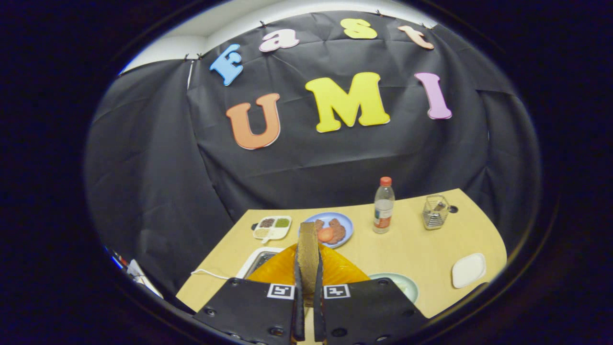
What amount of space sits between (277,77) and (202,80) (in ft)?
1.954

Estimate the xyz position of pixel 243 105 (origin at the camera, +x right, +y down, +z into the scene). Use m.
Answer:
(-0.378, -0.442, 0.715)

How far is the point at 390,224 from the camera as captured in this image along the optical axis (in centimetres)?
50.5

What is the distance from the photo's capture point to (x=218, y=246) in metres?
0.514

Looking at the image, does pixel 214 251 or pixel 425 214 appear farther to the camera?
pixel 214 251

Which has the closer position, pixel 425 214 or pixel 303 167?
pixel 425 214

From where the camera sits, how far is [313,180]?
0.800 meters

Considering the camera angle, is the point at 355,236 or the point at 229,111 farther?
the point at 229,111

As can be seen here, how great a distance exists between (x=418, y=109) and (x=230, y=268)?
1.122 metres

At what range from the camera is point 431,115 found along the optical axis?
541mm

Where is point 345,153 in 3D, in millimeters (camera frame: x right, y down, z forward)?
(165, -120, 733)

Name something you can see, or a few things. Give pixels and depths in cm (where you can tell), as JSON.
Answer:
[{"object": "light wooden bench", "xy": [412, 249], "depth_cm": 35.2}, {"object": "black cloth wall", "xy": [158, 191]}]

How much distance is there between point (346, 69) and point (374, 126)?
360 millimetres

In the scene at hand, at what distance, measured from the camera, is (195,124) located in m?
0.721

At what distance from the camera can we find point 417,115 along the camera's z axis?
57.1 centimetres

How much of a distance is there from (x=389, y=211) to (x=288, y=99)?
2.355 ft

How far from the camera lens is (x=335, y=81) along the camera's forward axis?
601 millimetres

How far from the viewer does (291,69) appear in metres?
0.602
